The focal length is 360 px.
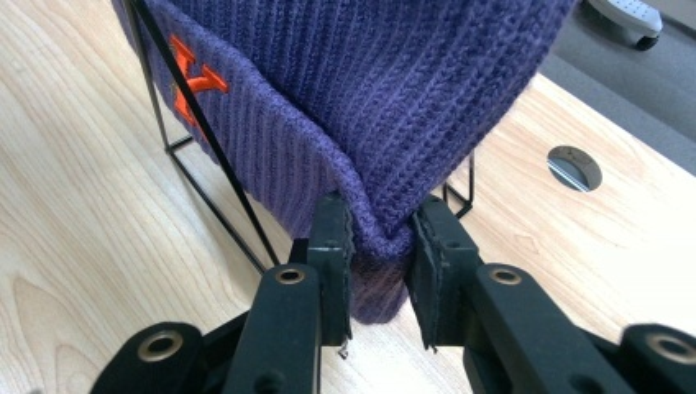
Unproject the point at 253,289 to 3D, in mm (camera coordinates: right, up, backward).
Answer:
(-62, -62, -237)

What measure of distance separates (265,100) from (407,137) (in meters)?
0.040

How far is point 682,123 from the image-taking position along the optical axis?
1207mm

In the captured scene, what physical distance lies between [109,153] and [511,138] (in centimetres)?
34.1

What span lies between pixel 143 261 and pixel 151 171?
0.241 ft

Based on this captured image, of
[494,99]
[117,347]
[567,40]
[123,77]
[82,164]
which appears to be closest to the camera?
[494,99]

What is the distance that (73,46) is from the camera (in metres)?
0.331

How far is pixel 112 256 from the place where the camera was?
239mm

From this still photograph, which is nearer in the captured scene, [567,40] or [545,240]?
[545,240]

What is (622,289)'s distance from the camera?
0.859 feet

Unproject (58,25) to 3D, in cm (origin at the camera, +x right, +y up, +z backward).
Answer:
(-28.0, 16.6, -34.4)

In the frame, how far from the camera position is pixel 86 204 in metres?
0.256

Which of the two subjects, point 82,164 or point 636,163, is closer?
point 82,164

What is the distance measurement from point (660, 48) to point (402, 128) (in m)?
1.901

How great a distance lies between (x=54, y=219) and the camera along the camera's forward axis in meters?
0.248

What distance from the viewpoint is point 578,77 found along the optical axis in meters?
1.280

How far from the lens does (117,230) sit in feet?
0.814
